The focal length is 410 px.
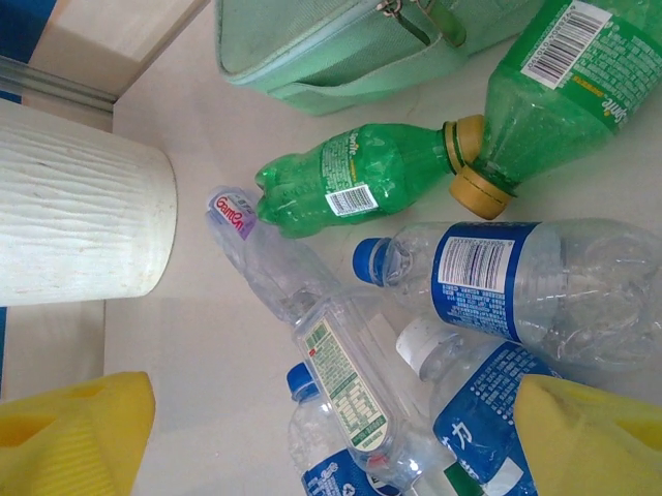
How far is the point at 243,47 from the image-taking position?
0.28 meters

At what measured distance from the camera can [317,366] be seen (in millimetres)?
247

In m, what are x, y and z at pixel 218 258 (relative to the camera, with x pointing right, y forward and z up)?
(-0.122, 0.449, -0.012)

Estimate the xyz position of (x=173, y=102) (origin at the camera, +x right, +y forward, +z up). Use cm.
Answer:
(-21.8, 56.7, 20.4)

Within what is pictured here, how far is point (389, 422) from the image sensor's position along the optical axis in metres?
0.21

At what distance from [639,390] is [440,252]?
109mm

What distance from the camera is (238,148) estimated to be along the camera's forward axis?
43.9 cm

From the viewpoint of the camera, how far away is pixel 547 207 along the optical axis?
8.58 inches

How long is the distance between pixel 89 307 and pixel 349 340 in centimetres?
66.2

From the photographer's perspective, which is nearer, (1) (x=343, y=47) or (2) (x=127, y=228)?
(1) (x=343, y=47)

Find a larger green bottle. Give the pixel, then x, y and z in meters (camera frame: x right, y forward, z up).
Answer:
(559, 84), at (0.093, 0.163, 0.067)

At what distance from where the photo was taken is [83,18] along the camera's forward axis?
58.3 centimetres

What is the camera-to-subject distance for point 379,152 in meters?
0.24

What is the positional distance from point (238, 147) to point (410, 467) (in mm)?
349

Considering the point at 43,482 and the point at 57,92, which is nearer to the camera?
the point at 43,482

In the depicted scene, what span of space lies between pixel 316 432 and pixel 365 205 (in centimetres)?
14.8

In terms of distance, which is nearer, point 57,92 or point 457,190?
point 457,190

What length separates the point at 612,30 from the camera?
15.3cm
